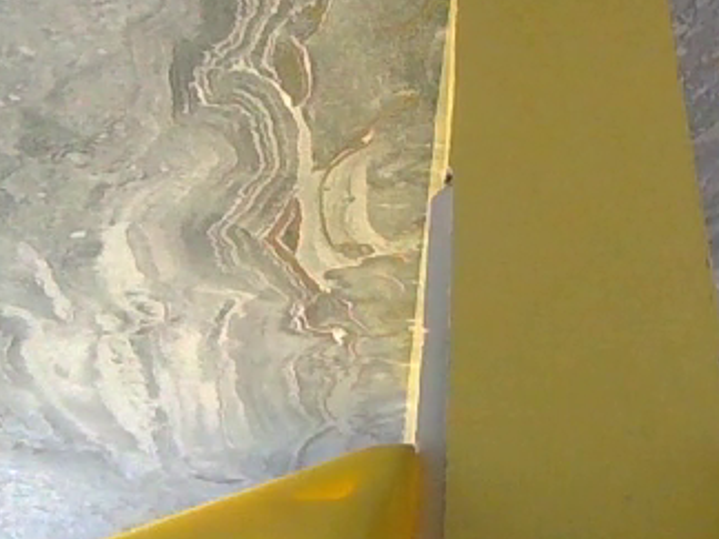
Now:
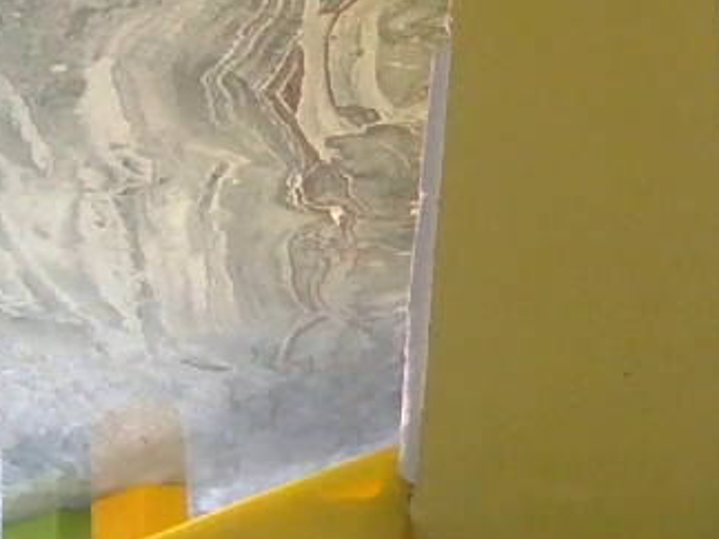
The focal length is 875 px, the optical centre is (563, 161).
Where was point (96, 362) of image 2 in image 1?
[113, 484]
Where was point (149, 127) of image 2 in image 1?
[161, 276]
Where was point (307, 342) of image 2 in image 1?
[317, 451]
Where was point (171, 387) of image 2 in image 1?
[187, 501]
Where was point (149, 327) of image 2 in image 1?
[164, 448]
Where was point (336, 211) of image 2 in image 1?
[338, 333]
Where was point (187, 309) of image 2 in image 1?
[200, 429]
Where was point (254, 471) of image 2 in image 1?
out of view
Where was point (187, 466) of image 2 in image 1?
out of view
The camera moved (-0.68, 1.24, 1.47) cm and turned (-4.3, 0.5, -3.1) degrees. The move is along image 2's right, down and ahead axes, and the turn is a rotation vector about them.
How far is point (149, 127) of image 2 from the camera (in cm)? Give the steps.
In image 1: (161, 276)
Lens distortion: small
Corrected for the turn = (161, 276) rotated by (4.3, -0.5, 3.1) degrees = (150, 188)
Disparity in y = 188 - 127 = 61 px
Pixels from centre = 188 - 161 = 27 px
Depth = (focal length * move down - pixels from centre * move ahead) / disparity = (875 * 1.24 - 27 * 1.47) / 61 = (1085 - 39.69) / 61 = 1045.31 / 61 = 17.1 cm
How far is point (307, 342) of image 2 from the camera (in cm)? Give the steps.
In image 1: (317, 451)
Lens distortion: small
Corrected for the turn = (317, 451) rotated by (4.3, -0.5, 3.1) degrees = (301, 367)
Disparity in y = 367 - 342 = 25 px
Pixels from centre = 367 - 161 = 206 px
Depth = (focal length * move down - pixels from centre * move ahead) / disparity = (875 * 1.24 - 206 * 1.47) / 25 = (1085 - 302.82) / 25 = 782.18 / 25 = 31.3 cm
